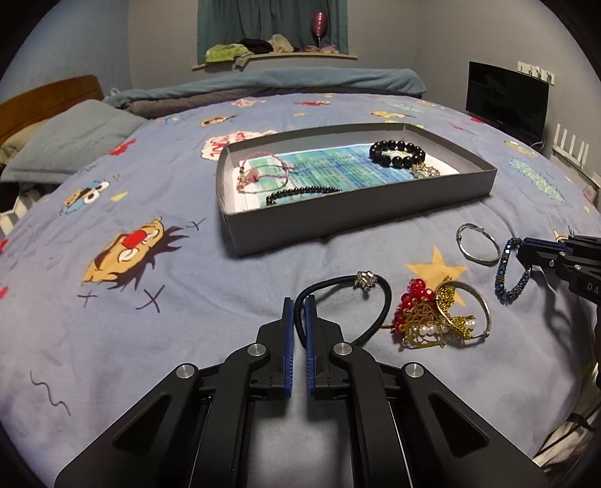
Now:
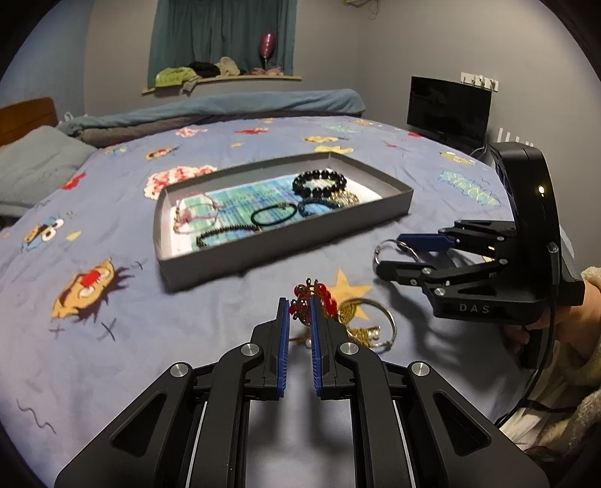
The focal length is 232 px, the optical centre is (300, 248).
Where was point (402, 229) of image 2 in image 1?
[488, 210]
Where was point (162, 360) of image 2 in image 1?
[217, 338]
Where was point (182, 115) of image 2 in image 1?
[237, 86]
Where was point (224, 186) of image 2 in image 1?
[293, 149]
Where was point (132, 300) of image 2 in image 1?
[185, 264]
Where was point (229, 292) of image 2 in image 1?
[311, 260]
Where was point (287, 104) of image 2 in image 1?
[346, 80]
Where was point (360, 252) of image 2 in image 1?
[451, 229]
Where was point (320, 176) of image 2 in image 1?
[396, 148]
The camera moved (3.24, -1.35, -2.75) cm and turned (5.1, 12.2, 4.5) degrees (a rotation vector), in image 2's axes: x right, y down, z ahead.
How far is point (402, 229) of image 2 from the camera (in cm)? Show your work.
In image 1: (488, 210)
Lens distortion: too large to triangulate
Estimated depth ≈ 25.2 cm
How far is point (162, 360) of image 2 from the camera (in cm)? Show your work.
In image 1: (217, 338)
Lens distortion: too large to triangulate
Estimated depth ≈ 12.0 cm
